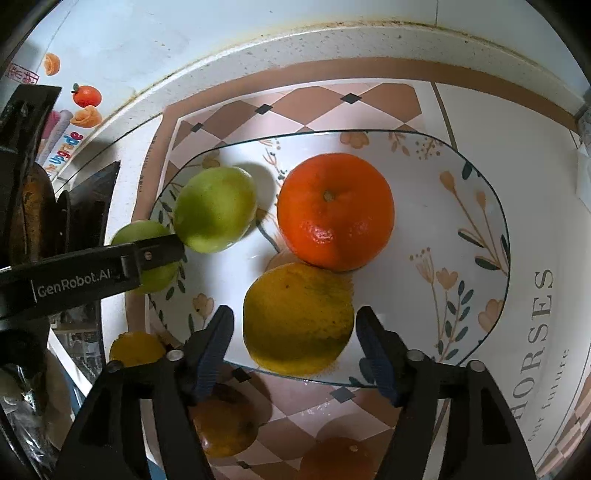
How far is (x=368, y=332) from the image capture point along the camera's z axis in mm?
88

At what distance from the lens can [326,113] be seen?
16.7cm

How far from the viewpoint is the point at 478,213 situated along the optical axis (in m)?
0.108

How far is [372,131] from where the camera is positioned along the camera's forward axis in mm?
126

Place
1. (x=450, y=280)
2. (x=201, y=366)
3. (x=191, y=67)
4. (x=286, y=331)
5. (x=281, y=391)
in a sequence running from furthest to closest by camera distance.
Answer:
(x=191, y=67) → (x=281, y=391) → (x=450, y=280) → (x=286, y=331) → (x=201, y=366)

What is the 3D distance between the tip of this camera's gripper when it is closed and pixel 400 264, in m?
0.072

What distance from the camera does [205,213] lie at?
0.125 m

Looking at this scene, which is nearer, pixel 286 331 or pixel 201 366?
pixel 201 366

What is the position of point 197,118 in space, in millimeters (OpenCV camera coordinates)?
(-112, -152, 214)

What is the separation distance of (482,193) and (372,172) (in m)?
0.079

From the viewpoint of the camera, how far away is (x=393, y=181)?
0.446 feet

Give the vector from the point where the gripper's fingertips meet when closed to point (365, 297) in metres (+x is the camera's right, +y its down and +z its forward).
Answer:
(0.044, -0.007, 0.007)

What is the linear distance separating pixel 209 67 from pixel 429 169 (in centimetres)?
24.3

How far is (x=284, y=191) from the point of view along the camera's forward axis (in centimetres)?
11.2

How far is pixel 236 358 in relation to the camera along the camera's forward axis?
0.137 meters

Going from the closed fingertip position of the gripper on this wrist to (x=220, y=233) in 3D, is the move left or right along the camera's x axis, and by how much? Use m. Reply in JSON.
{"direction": "left", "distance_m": 0.045}

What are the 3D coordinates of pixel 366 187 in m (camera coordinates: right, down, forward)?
(0.033, -0.029, 0.099)

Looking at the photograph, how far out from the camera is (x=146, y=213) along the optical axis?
0.713ft

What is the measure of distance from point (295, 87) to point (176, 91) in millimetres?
159

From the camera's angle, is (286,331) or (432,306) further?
(432,306)

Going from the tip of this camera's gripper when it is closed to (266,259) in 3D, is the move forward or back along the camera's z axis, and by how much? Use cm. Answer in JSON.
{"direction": "forward", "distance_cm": 2.9}

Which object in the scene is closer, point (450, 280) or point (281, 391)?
point (450, 280)

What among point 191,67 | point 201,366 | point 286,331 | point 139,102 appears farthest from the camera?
point 139,102

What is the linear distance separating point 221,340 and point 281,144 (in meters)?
0.129

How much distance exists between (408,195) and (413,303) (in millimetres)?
69

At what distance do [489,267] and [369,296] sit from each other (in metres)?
0.083

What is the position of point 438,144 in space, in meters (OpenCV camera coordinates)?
(0.092, -0.068, 0.112)
